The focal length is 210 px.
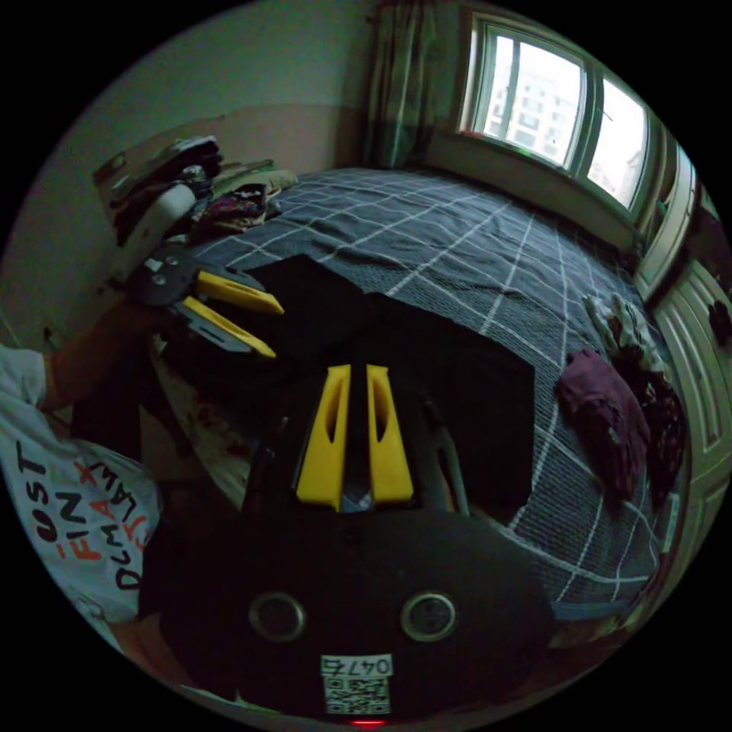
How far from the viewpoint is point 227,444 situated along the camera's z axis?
11.83 inches

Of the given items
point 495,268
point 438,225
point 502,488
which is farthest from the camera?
point 438,225

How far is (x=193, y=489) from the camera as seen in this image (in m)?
0.261

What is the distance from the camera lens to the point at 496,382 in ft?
1.155

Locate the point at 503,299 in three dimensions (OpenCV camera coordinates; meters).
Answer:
(0.387, -0.195, 0.518)

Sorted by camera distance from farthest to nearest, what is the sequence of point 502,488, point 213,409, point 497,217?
1. point 497,217
2. point 213,409
3. point 502,488

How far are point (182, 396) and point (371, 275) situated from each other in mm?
518

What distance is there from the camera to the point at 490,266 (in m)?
0.608

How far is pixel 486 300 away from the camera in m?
0.508

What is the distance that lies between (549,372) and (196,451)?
74.6 centimetres

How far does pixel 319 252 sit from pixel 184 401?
52.6cm

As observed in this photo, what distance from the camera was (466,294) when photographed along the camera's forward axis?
51.3cm

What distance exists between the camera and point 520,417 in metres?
0.317

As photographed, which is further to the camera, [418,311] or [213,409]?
[418,311]

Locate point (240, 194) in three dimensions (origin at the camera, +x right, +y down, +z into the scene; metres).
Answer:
(-0.553, -0.756, 0.658)

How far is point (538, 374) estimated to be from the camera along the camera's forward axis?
0.389m

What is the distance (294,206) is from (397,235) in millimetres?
561

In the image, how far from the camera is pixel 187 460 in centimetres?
28.6

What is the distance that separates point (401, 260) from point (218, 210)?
0.767 meters

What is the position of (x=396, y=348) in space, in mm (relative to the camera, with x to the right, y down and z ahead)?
(53, -36, 385)

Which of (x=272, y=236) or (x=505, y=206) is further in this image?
(x=505, y=206)

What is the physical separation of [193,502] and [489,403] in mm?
535
